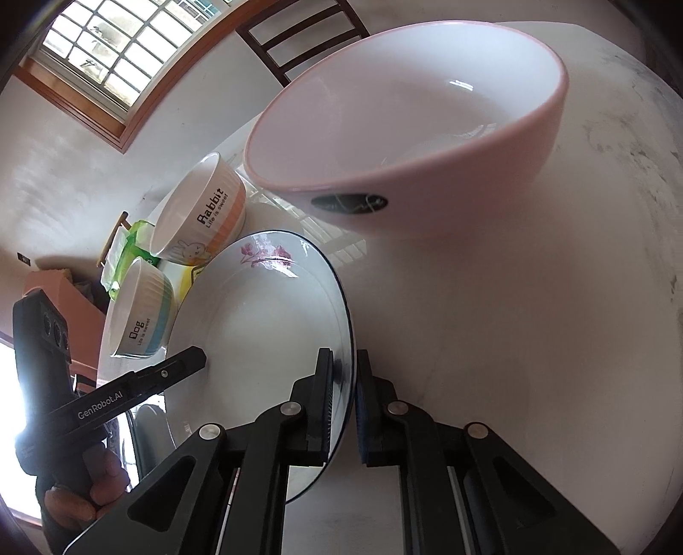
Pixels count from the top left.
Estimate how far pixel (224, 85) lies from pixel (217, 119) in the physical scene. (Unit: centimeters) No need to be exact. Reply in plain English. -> The segment joining pixel (217, 119) and pixel (224, 85) has a length of 16 centimeters.
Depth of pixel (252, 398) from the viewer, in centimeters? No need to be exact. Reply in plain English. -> From where the picture was taken, pixel (252, 398) is about 15 centimeters away.
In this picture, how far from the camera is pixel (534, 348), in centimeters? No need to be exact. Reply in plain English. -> The z-distance from the camera to pixel (534, 348) is 9 centimeters.
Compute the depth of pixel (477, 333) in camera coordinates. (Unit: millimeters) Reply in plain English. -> Pixel (477, 333) lies at roughly 106 millimeters from the camera.
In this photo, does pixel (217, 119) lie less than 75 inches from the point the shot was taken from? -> Yes.
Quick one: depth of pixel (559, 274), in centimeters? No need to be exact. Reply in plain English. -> The z-distance from the camera to pixel (559, 274) is 9 centimeters.
